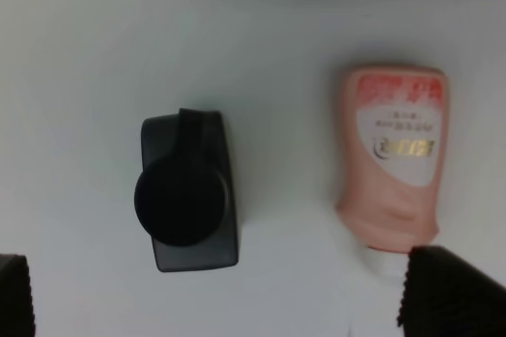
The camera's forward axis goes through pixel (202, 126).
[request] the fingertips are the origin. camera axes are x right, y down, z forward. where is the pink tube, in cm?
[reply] [9.2, -1.7, 17.0]
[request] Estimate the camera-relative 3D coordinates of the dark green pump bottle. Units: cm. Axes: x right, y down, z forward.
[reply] [-0.5, 2.3, 19.8]
